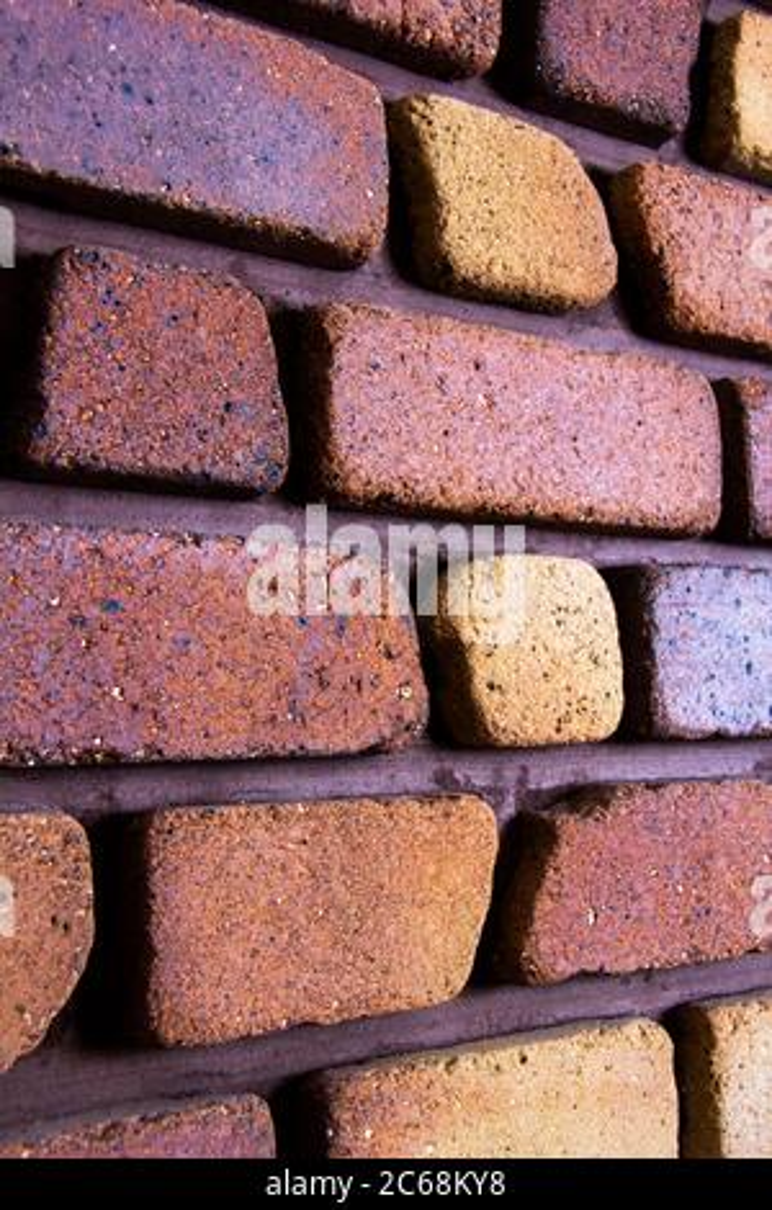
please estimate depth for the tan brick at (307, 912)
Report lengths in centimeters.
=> 101.0 centimeters
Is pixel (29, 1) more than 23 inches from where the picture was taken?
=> yes
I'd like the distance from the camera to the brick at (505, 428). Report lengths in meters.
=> 1.088 meters
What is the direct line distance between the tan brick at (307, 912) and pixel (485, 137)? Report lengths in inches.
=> 13.4 inches
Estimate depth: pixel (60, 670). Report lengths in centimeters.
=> 95.1 centimeters
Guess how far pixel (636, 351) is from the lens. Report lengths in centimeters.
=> 118.0 centimeters
